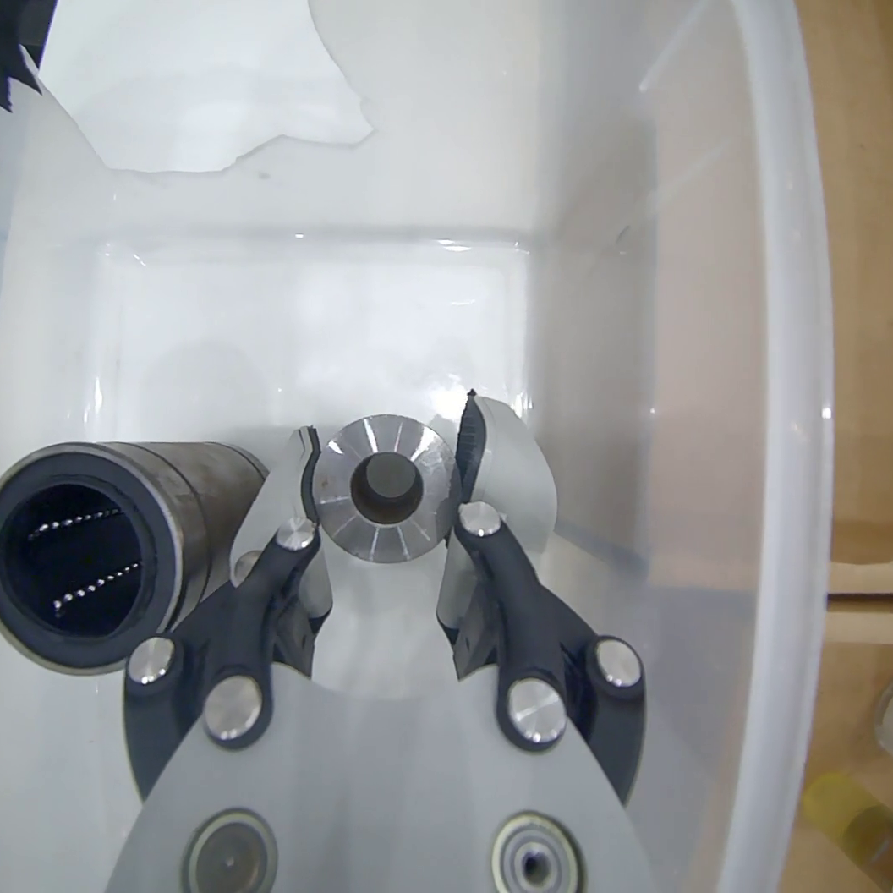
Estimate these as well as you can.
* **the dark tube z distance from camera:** 4.3 inches
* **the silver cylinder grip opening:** 1.5 inches
